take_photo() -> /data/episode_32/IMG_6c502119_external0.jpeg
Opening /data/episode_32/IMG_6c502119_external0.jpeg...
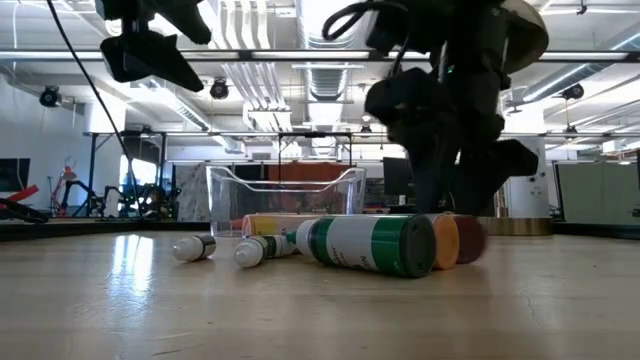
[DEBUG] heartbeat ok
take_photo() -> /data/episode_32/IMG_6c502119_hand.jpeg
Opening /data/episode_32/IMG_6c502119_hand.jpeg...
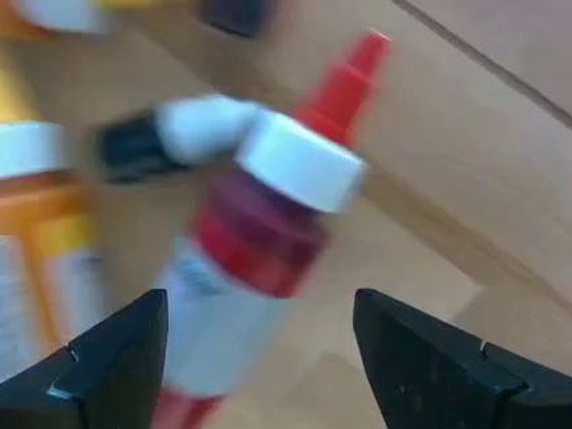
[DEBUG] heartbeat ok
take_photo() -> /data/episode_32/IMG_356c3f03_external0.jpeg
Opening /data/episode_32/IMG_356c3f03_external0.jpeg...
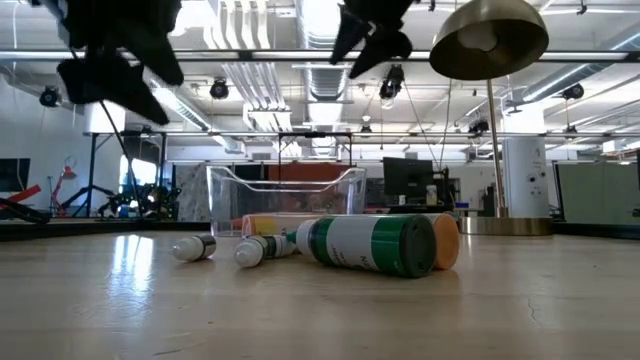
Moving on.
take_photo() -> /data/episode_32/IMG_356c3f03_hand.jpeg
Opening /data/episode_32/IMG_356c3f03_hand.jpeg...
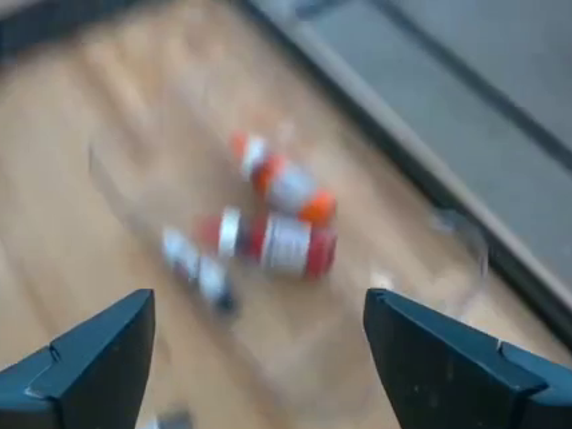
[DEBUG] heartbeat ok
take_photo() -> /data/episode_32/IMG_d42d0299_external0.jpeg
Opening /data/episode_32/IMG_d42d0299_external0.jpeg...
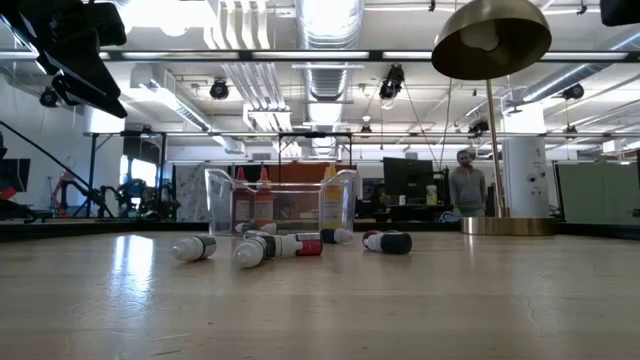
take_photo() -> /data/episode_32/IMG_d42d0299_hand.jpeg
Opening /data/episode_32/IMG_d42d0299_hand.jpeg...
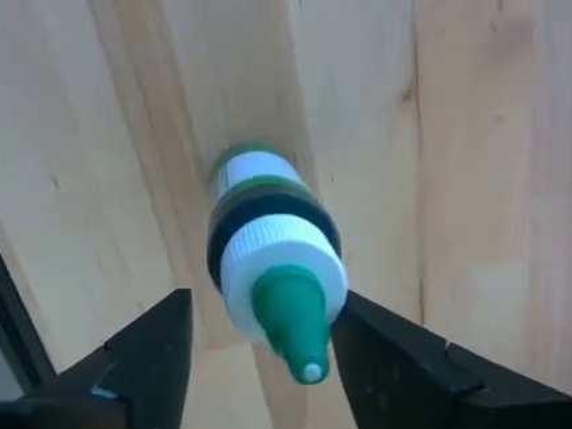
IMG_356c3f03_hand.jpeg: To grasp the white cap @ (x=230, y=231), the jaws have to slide left.
